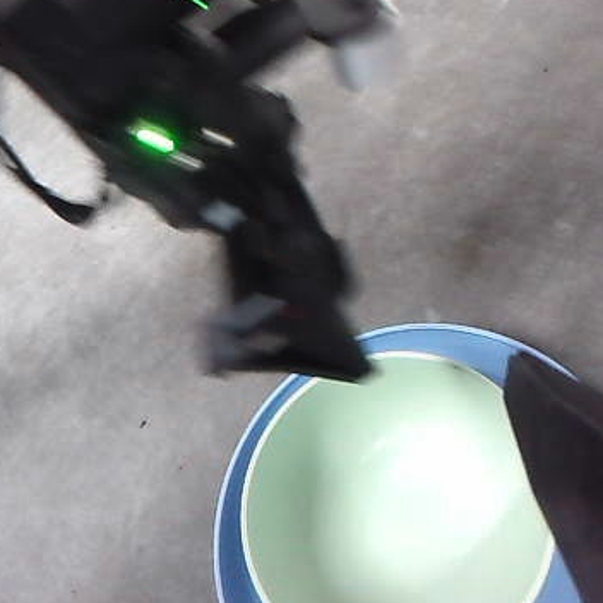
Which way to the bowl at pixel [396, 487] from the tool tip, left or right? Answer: Right
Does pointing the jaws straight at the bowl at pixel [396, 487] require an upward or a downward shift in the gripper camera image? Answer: Down
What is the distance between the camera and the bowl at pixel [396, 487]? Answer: Roughly 15.2 inches
